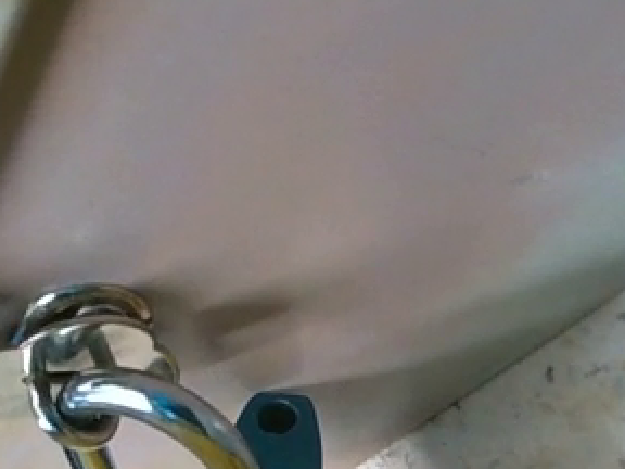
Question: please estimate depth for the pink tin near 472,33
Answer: 6.3 cm

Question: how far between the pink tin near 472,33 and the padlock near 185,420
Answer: 4.2 cm

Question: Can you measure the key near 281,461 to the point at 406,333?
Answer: 2.0 cm

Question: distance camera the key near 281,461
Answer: 9.4 cm

